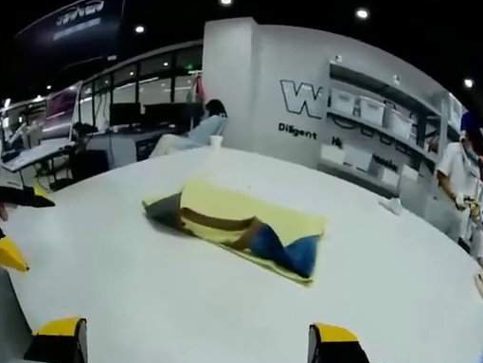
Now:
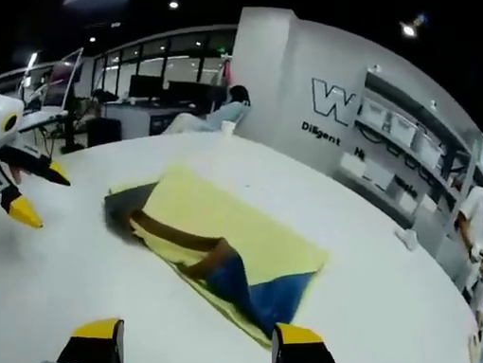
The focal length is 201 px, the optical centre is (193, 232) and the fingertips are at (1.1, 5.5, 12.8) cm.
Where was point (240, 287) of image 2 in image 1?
[277, 248]
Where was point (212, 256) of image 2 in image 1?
[249, 231]
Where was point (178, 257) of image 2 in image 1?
[224, 237]
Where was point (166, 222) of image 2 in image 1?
[209, 214]
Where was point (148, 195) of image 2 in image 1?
[179, 202]
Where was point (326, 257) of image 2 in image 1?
[325, 223]
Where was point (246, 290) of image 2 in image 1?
[282, 249]
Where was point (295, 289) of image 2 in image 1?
[311, 247]
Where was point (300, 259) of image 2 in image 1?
[309, 226]
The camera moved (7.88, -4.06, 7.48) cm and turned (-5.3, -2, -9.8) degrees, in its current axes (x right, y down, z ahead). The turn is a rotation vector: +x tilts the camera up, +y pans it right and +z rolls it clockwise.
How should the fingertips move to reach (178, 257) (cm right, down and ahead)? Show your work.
Match in image 1: (224, 237)
Lens distortion: small
With the camera's turn undone = (224, 237) rotated by (5.3, 2, 9.8) degrees = (231, 224)
Disparity in x = 231 - 178 = 53 px
Pixels from centre = 231 - 193 = 38 px
Depth = (focal length * move right - pixels from centre * move ahead) / disparity = (201 * 7.88 - 38 * 7.48) / 53 = (1583.88 - 284.24) / 53 = 1299.64 / 53 = 24.5 cm
Right of the camera = (x - centre x) * depth / focal length = (178 - 193) * 24.5 / 201 = -1.8 cm
Down from the camera = (y - centre y) * depth / focal length = (257 - 232) * 24.5 / 201 = 3.0 cm
From the fingertips = (right, down, depth) - fingertips = (-1.8, 3.0, 24.5) - (1.1, 5.5, 12.8) = (-2.9, -2.5, 11.7) cm
Is that point where the fingertips would close? no
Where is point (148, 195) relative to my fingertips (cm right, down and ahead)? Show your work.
Match in image 1: (179, 202)
Lens distortion: small
With the camera's turn undone = (179, 202) rotated by (5.3, 2, 9.8) degrees = (193, 181)
Disparity in x = 193 - 148 = 45 px
Pixels from centre = 193 - 193 = 0 px
Depth = (focal length * move right - pixels from centre * move ahead) / disparity = (201 * 7.88 - 0 * 7.48) / 45 = (1583.88 - 0) / 45 = 1583.88 / 45 = 35.2 cm
Right of the camera ≈ -8.2 cm
Down from the camera ≈ -6.6 cm
From the fingertips = (right, down, depth) - fingertips = (-8.2, -6.6, 35.2) - (1.1, 5.5, 12.8) = (-9.3, -12.1, 22.4) cm
Is that point where the fingertips would close? no
